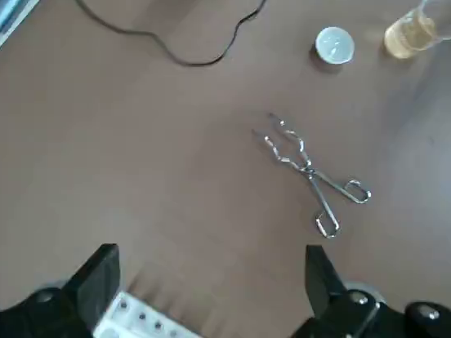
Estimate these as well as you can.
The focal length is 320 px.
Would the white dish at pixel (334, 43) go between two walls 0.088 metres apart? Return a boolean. true
